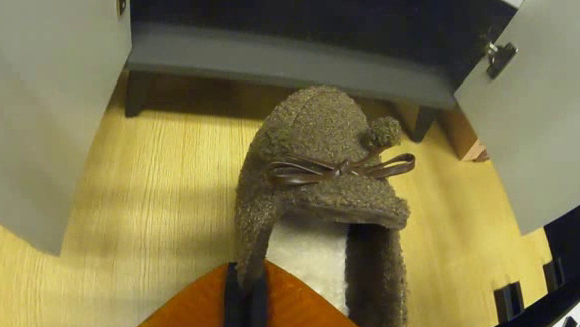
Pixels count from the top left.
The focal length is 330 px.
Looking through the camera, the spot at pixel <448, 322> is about 0.379 m away.
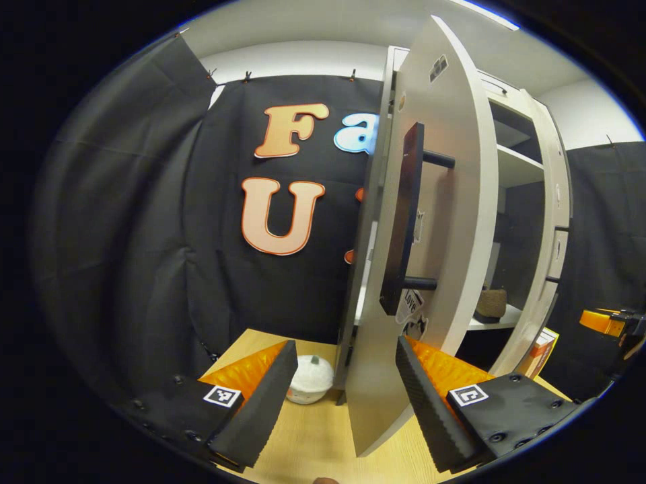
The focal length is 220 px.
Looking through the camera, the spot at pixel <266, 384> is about 0.083 m away.
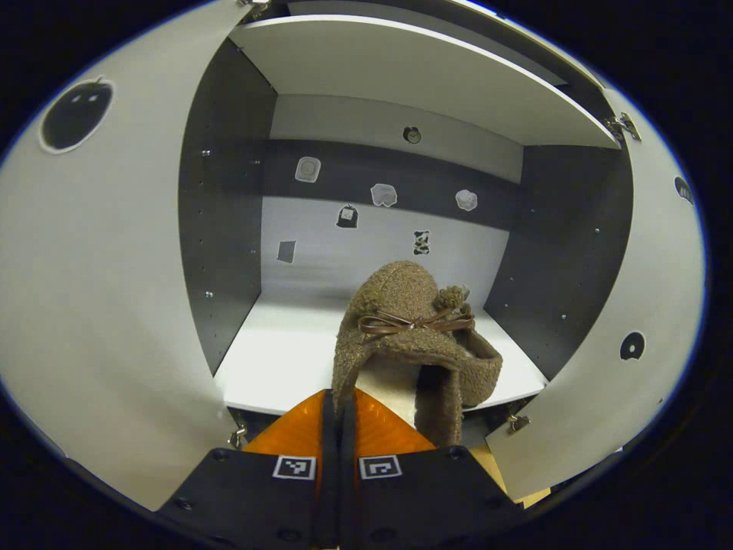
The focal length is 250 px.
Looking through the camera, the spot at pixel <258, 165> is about 0.325 m away.
